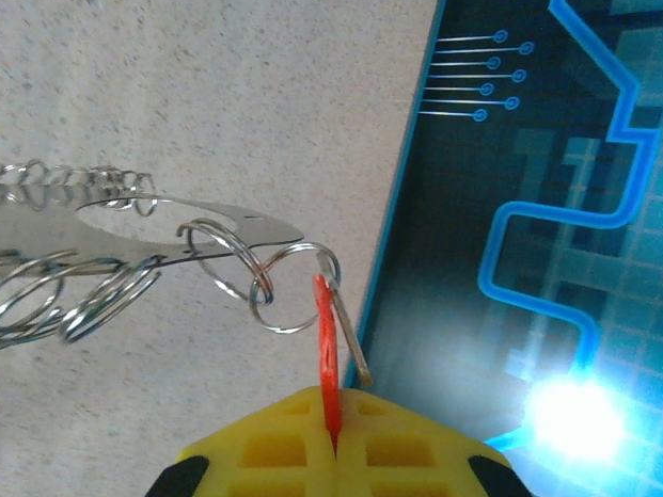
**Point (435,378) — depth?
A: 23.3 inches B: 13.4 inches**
A

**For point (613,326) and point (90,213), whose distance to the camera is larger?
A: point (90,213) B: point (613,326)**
B

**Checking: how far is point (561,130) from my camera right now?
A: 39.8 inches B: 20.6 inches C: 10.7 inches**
B

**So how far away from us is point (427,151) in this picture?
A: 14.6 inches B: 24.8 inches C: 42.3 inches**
B

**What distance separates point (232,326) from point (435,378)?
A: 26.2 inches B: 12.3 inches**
B

